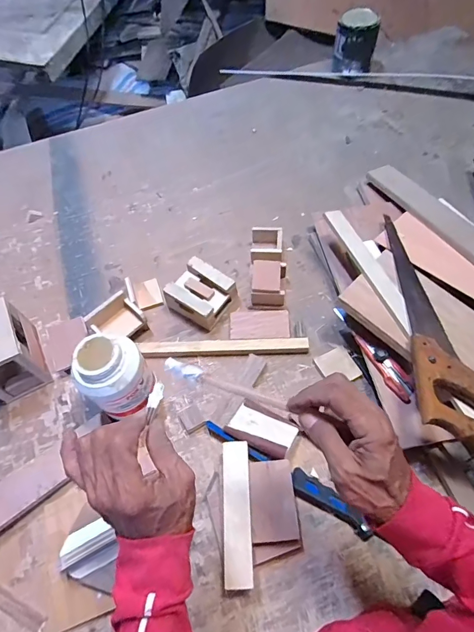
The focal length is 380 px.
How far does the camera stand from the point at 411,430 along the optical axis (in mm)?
559

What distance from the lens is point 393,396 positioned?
22.81 inches

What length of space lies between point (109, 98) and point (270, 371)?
1512mm

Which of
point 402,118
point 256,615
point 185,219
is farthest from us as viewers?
point 402,118

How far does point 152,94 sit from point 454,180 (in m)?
1.409

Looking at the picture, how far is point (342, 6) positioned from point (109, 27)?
3.049 ft

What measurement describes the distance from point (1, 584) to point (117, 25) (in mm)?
1920

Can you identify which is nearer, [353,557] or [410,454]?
[353,557]

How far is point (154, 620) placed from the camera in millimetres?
293

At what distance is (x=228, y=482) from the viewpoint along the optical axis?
0.528 meters

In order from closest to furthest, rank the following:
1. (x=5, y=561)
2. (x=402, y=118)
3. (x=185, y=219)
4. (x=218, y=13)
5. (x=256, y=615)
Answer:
(x=256, y=615)
(x=5, y=561)
(x=185, y=219)
(x=402, y=118)
(x=218, y=13)

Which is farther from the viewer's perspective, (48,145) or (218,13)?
(218,13)

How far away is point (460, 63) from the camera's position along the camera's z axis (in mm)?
1021

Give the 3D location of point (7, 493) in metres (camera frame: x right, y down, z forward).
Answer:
(-0.331, 0.256, 0.550)

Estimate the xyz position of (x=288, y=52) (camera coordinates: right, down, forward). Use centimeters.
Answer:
(16.7, -86.0, 124.8)

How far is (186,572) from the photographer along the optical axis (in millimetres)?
312

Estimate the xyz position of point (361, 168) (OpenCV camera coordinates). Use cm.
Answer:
(28.6, -34.1, 88.1)

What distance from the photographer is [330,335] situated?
0.684 m

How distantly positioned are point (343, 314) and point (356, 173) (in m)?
0.416

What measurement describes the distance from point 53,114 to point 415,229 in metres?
1.539

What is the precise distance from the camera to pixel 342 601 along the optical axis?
48.8cm

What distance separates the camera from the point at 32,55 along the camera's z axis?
1264 millimetres
